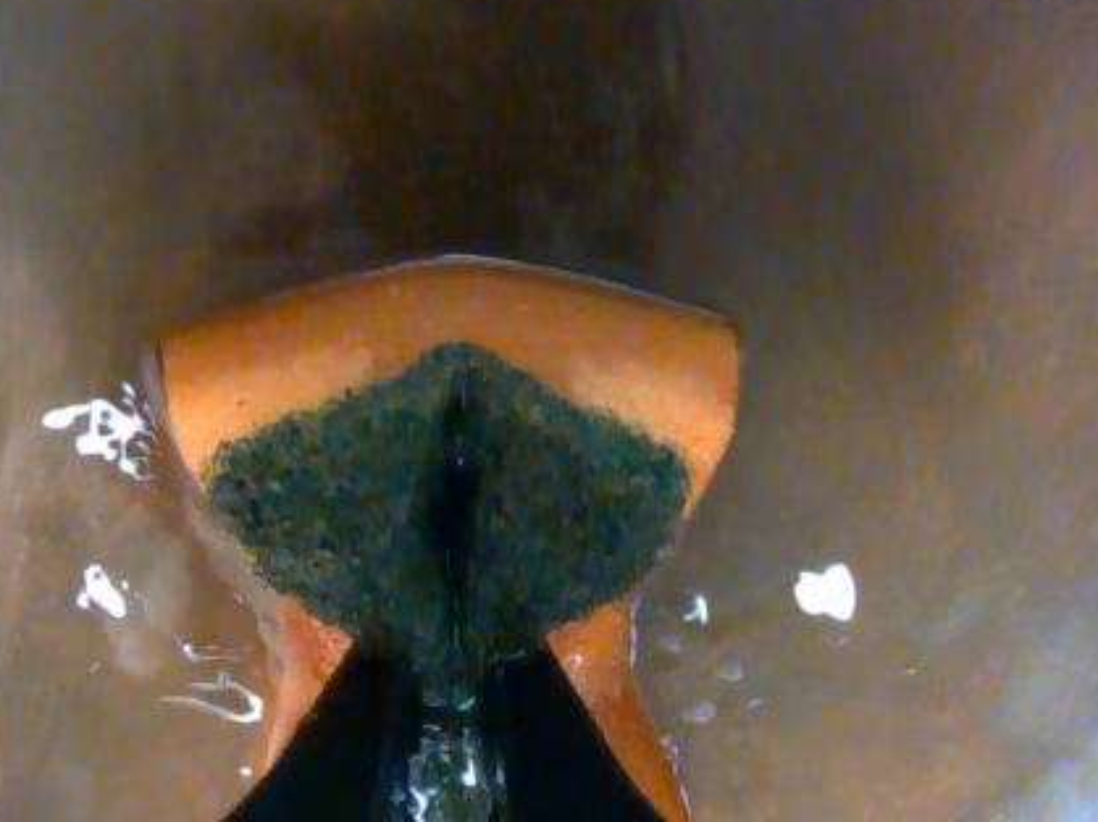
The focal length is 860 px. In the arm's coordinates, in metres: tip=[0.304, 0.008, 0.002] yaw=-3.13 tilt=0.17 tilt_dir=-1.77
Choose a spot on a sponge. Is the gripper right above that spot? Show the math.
Sponge: at (450, 495)
Going straight down, the gripper lands at: (439, 601)
Offset right in the image ≈ 0.000 m
Offset up in the image ≈ 0.026 m
Image right, in the arm's axes = (cos(yaw), sin(yaw)) = (cos(-3.13), sin(-3.13)) = (-1.000, -0.012)
Image up, in the arm's axes = (-sin(yaw), cos(yaw)) = (0.012, -1.000)
Move = offset right × image right + offset up × image up = 0.000 × (-1.000, -0.012) + 0.026 × (0.012, -1.000) = (0.000, -0.026) m
New position = tip + move = (0.304, 0.008) + (0.000, -0.026) = (0.304, -0.018) m
Distance to move = √(0.000² + (-0.026)²) = 0.026 m
Lined up (within 0.02 m)? 0.026 ≥ 0.02, so no
